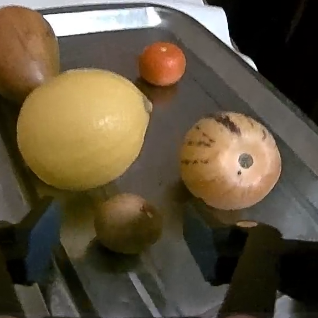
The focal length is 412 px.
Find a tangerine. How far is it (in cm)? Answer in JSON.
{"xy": [160, 64], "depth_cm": 27.6}
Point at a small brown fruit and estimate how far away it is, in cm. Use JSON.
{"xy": [127, 223], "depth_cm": 16.3}
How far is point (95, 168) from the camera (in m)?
0.181
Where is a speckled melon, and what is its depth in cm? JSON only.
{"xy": [231, 160], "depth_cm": 18.9}
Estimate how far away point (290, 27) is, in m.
1.050
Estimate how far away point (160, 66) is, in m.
0.276
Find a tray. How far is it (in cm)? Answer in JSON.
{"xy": [234, 77], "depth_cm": 30.5}
